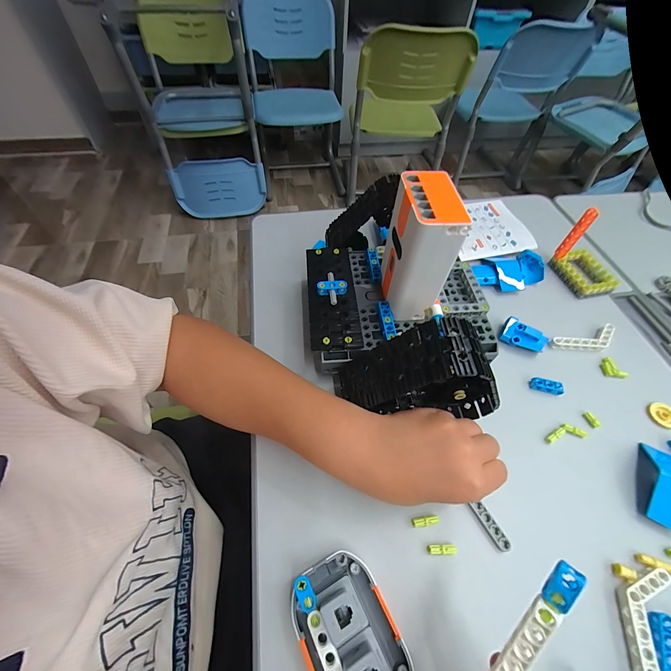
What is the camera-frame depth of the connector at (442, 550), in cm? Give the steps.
Edge pixels: (427, 549), (456, 549)
Actual size across the line of sight ≈ 2.3 cm
Size in the image = 456 - 427 = 29 px
Focal length ≈ 310 px
Distance from the camera = focal length · actual size / size in the image = 310 · 2.3 / 29 = 24.6 cm
